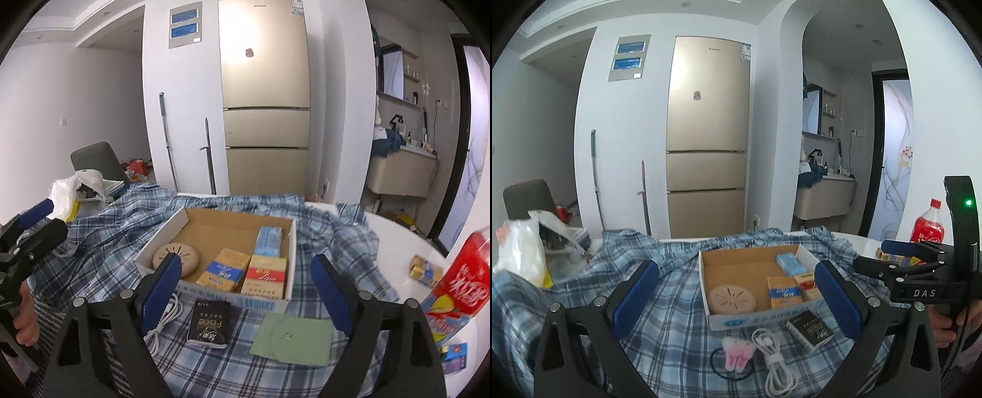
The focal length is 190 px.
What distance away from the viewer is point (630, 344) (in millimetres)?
180

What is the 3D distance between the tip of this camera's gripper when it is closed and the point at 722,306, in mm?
177

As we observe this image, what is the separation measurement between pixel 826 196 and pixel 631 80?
204.3cm

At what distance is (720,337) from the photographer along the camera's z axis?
0.220 m

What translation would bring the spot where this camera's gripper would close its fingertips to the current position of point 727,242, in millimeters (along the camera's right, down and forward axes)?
(-25, 59, 357)

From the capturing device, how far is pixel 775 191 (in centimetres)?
145.2

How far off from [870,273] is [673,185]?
1.115 meters

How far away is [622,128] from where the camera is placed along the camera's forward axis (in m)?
1.275

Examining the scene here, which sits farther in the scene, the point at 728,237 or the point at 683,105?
the point at 683,105

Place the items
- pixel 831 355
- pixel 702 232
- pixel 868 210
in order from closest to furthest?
pixel 831 355 < pixel 702 232 < pixel 868 210

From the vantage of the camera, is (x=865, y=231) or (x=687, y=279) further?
(x=865, y=231)

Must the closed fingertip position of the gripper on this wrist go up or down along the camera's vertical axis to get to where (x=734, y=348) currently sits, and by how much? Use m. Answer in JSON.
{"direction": "down", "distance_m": 0.139}

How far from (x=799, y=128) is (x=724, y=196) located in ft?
2.659

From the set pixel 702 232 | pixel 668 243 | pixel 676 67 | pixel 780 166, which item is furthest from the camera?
pixel 780 166

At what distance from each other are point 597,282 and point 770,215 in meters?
1.364

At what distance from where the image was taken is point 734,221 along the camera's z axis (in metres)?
1.315

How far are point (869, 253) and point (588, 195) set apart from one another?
197.3cm

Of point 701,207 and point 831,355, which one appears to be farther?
point 701,207

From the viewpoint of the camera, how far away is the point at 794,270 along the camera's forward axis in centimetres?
35.7

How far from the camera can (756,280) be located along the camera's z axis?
0.358 meters

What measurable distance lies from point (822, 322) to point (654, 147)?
1.610 metres

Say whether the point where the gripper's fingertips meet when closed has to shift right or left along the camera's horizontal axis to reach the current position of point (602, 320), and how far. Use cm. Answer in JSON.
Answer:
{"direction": "left", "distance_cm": 5.1}

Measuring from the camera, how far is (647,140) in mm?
1388

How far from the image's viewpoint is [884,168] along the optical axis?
4.962 ft

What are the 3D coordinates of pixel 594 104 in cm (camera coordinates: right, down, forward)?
(-124.6, -88.9, 109.9)

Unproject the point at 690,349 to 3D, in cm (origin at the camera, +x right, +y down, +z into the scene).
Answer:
(-6.4, 19.4, 19.5)

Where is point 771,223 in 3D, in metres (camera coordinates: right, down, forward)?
(0.281, 0.146, 1.537)
